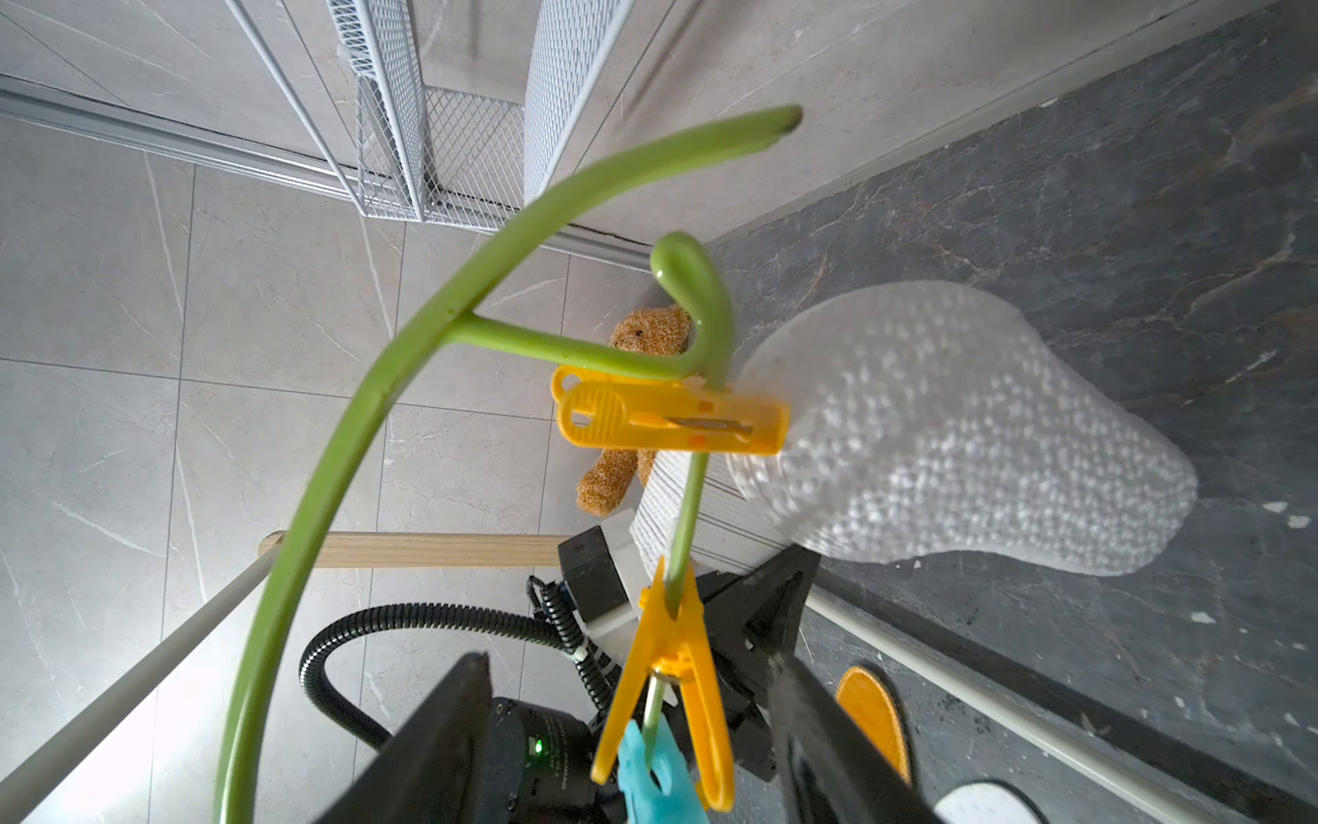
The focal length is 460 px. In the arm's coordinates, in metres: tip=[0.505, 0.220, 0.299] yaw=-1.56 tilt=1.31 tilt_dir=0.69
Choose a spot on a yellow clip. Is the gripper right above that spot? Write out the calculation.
Yellow clip: at (670, 647)
Spot straight below the gripper: (1252, 651)
Offset right in the picture: about -0.029 m
Offset up in the picture: about 0.003 m
Picture right, in the arm's axes = (cos(yaw), sin(yaw)) = (cos(-1.56), sin(-1.56)) = (0.011, -1.000)
Picture up, in the arm's axes = (-sin(yaw), cos(yaw)) = (1.000, 0.011)
Move = offset right * picture right + offset up * picture up = -0.029 * (0.011, -1.000) + 0.003 * (1.000, 0.011) = (0.003, 0.029) m
Target = tip + move = (0.505, 0.220) + (0.003, 0.029) = (0.508, 0.249) m
Length of the move = sqrt(0.003^2 + 0.029^2) = 0.029 m
Lined up (within 0.02 m)? 0.029 >= 0.02, so no
